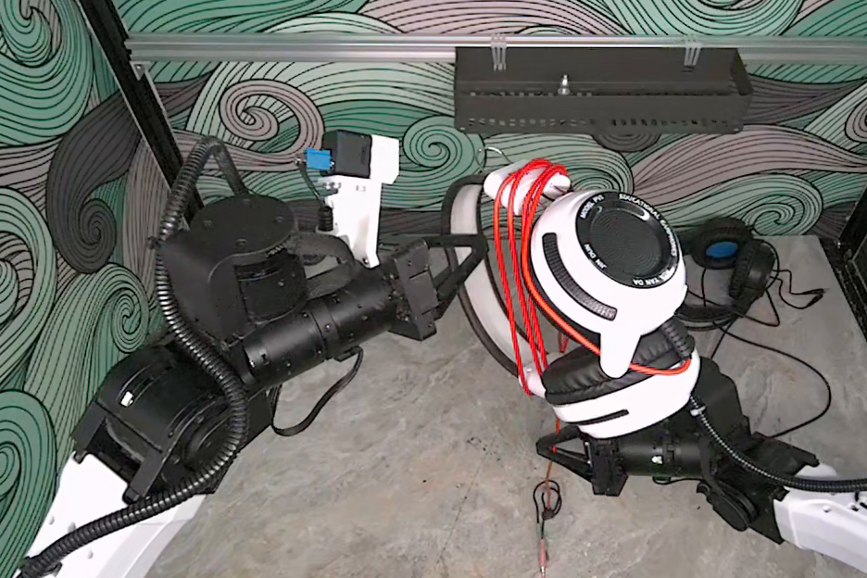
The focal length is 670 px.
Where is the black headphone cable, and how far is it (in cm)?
(818, 293), 117.3 cm
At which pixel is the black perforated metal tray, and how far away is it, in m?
(668, 91), 0.992 m
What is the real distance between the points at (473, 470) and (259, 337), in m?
0.592
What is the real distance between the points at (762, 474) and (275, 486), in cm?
65.4
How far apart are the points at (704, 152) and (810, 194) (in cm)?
23.7
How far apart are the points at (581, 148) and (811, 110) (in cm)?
37.4
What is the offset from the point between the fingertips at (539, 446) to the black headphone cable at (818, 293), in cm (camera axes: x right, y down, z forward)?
51.0, -17.7, 40.9
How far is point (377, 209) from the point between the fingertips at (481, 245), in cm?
10.4
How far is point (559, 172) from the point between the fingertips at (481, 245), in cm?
11.9
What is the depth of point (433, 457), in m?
0.968
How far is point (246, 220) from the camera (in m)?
0.380
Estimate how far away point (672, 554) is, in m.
0.879
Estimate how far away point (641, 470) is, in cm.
69.1
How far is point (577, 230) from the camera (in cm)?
38.0
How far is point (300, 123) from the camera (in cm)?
110.3
